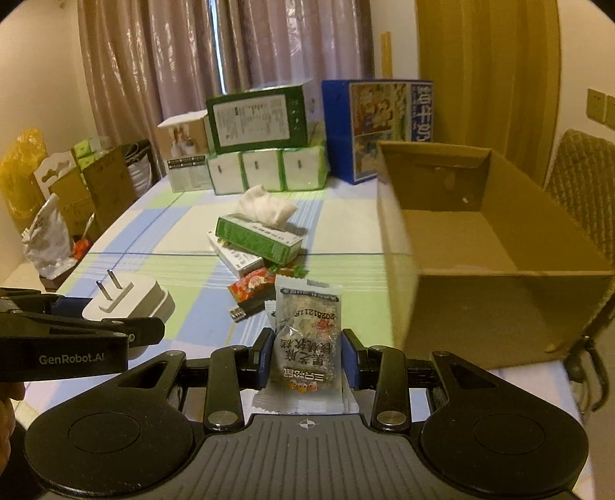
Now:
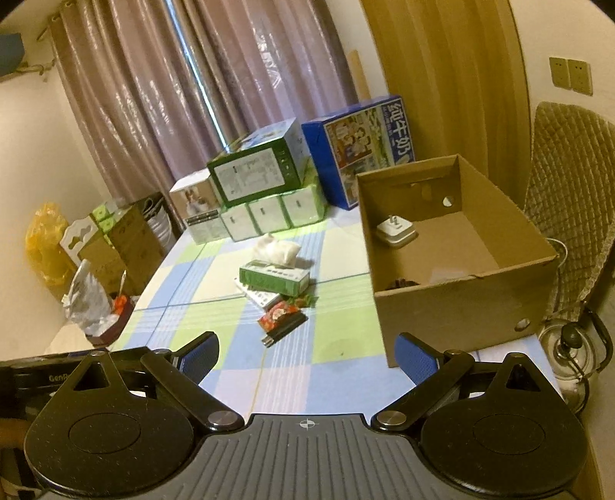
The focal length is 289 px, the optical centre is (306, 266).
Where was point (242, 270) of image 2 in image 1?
[222, 221]
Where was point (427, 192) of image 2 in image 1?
[450, 181]
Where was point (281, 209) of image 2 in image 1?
[278, 166]
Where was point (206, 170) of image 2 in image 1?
[203, 111]
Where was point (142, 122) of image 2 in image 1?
[146, 64]
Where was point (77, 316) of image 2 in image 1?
[34, 253]
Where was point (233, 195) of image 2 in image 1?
[228, 140]
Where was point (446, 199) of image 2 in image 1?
[466, 195]
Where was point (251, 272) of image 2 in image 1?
[232, 225]
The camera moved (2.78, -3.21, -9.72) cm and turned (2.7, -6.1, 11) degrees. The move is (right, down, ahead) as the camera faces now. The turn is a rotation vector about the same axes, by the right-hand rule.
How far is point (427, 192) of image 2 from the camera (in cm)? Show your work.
In image 1: (450, 181)
Lens distortion: too large to triangulate
Depth by eye ≈ 52.1 cm
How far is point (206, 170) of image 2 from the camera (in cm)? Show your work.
In image 1: (203, 111)
Lens distortion: too large to triangulate
Depth by eye ≈ 72.9 cm
